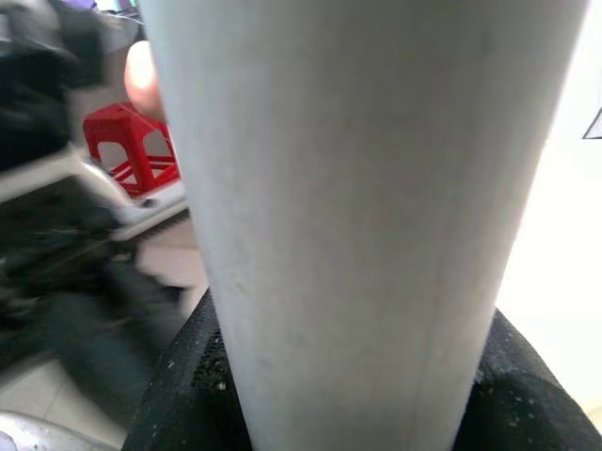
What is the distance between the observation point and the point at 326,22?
1.42 inches

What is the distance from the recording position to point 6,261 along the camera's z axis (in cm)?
10.2

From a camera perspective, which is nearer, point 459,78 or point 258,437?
point 459,78

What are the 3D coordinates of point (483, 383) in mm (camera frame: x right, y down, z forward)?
(28, 25, 59)

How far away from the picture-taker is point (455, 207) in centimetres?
4.6

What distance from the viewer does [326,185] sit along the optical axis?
0.143 feet

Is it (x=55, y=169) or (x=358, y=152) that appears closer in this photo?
(x=358, y=152)

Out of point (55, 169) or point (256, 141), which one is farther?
point (55, 169)

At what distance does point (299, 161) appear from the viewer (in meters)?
0.043

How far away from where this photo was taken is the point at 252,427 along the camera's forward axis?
0.201 feet

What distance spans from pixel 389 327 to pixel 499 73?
0.112ft

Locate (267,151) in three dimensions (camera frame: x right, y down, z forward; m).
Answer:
(-0.004, -0.008, 0.043)

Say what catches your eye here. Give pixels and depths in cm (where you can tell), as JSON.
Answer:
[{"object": "leg", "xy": [357, 188], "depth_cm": 4.3}, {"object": "red stool", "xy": [133, 151]}]

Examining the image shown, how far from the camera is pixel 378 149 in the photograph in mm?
41

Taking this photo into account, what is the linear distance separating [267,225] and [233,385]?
29 mm

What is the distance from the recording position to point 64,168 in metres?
0.119
